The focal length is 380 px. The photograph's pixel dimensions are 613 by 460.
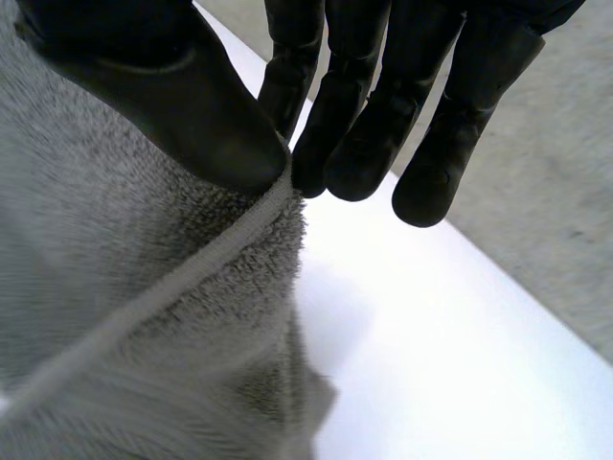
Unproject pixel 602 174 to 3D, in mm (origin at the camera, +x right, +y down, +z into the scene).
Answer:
(385, -67, 479)

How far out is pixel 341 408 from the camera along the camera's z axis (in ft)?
0.882

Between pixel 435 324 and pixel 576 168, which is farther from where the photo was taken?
pixel 576 168

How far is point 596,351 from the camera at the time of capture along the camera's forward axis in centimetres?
53.5

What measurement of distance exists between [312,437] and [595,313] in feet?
1.608

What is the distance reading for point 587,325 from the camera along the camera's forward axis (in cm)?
53.4

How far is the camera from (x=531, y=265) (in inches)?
21.89

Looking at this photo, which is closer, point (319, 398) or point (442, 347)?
point (319, 398)

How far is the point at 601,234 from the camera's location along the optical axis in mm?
496

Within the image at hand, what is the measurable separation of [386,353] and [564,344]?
334 mm

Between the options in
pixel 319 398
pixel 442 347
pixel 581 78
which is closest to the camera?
pixel 319 398

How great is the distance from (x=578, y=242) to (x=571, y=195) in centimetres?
6.8

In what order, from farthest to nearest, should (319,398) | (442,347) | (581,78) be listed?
(581,78) > (442,347) > (319,398)

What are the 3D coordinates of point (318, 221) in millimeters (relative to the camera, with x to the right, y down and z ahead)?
(17, -6, 425)

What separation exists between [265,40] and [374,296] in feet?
1.841

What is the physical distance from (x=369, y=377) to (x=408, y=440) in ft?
0.168

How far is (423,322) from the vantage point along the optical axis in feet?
1.268

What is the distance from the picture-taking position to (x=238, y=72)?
2.071 ft

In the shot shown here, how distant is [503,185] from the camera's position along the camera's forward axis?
21.60 inches

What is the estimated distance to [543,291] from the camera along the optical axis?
0.554 m

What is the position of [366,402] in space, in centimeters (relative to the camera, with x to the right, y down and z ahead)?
(4.7, 13.2, 28.1)

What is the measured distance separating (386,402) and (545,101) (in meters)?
0.444

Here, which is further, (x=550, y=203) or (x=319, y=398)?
(x=550, y=203)
